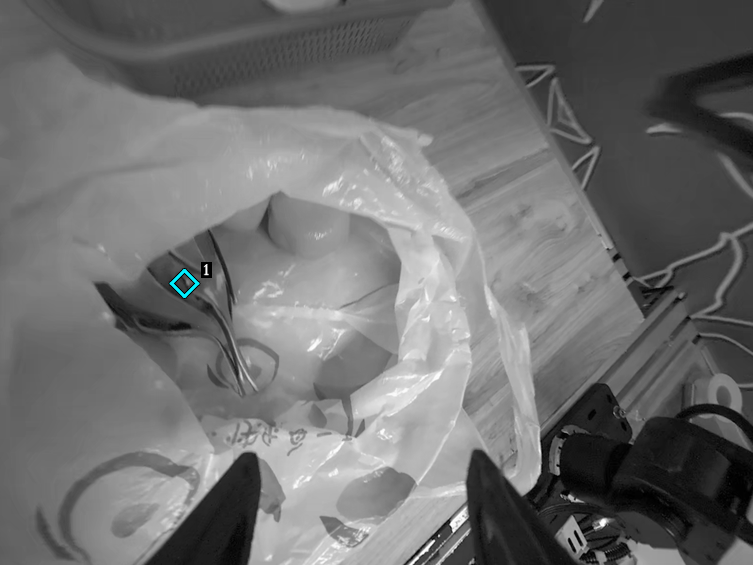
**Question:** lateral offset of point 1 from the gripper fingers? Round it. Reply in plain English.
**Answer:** Estimate: 0.12 m to the left.

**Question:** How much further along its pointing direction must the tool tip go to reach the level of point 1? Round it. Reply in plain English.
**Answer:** Around 0.14 m forward.

